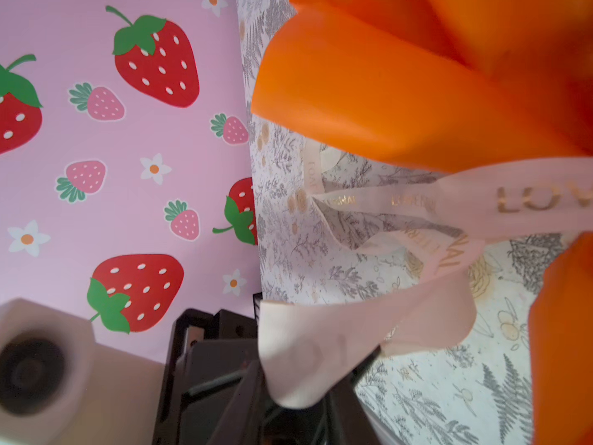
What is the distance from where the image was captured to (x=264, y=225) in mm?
607

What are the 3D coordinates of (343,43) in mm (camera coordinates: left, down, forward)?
(-20, -71, 116)

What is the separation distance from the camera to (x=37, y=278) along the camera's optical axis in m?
0.543

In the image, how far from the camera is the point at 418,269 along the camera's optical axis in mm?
244

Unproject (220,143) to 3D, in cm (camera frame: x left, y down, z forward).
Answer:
(18.5, -18.0, 67.8)

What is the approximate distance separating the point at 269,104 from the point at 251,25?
53.4 cm

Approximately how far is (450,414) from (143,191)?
2.086ft

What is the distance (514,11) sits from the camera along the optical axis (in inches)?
4.22

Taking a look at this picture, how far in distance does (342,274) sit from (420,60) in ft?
0.884

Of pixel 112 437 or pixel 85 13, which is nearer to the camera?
pixel 112 437

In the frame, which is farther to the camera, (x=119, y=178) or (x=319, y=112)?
(x=119, y=178)

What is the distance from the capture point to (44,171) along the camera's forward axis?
1.763 ft

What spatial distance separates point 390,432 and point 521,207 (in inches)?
11.68

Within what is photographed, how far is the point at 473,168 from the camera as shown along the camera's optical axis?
10.8 centimetres

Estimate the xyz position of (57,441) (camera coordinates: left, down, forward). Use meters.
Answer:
(0.075, 0.064, 0.088)

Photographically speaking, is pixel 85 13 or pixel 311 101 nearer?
pixel 311 101

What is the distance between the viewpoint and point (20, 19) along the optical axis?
51.0 centimetres

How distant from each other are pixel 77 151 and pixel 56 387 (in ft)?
2.051

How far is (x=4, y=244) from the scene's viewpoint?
1.704 ft

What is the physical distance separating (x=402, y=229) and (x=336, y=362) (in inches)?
7.56

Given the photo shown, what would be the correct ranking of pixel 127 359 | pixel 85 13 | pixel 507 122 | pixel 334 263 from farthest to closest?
pixel 85 13
pixel 334 263
pixel 127 359
pixel 507 122

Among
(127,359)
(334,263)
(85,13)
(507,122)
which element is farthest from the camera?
(85,13)

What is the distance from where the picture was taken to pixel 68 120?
1.803 feet
